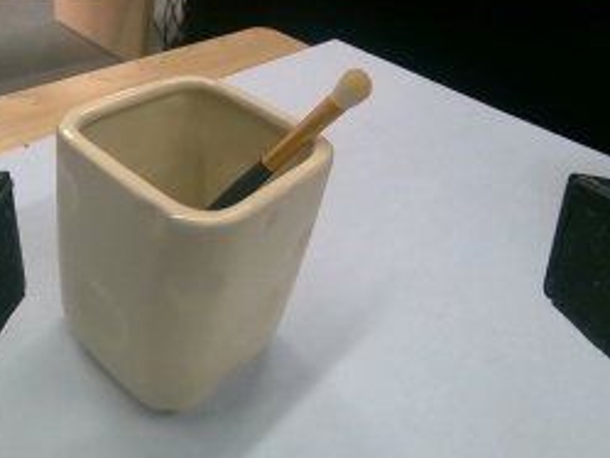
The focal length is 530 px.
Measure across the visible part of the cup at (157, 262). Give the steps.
Physical span ≈ 13.1 cm
Endpoints: (118, 381), (218, 81)
Span in the image = √((218 − 118)² + (381 − 81)²) = 316 px
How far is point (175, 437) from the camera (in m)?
0.213
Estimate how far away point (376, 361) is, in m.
0.259
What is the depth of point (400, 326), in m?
0.280
